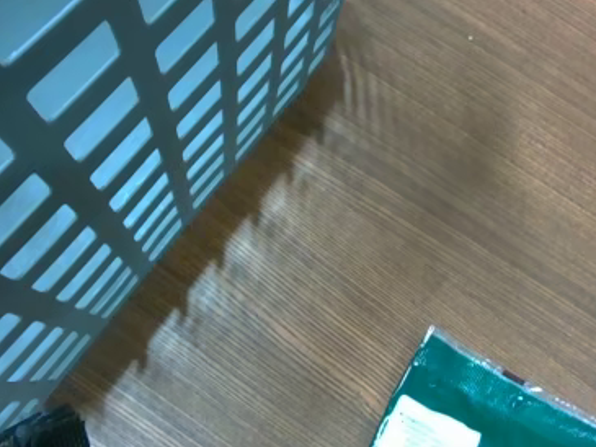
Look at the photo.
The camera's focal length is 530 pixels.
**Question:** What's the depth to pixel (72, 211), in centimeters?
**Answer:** 17.9

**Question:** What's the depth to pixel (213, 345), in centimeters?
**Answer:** 32.3

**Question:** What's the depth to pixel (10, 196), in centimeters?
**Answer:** 14.7

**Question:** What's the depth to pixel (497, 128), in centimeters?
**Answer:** 37.9

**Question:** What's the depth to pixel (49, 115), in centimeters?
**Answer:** 14.1

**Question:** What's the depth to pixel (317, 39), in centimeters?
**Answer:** 30.4

